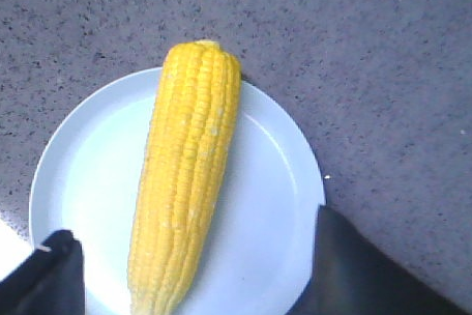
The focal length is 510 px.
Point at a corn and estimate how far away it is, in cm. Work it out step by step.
Location: (193, 120)
Opposite edges: (139, 188), (214, 203)
Apparent size = √((214 - 139)² + (203 - 188)²) = 76 px
True size ≈ 4.5 cm
Depth = focal length · true size / apparent size = 510 · 4.5 / 76 = 30.2 cm
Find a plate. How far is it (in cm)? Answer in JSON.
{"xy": [255, 264], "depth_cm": 32.0}
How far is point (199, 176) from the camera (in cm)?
29.1
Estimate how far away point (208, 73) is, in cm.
29.6
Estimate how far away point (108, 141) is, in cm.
34.5
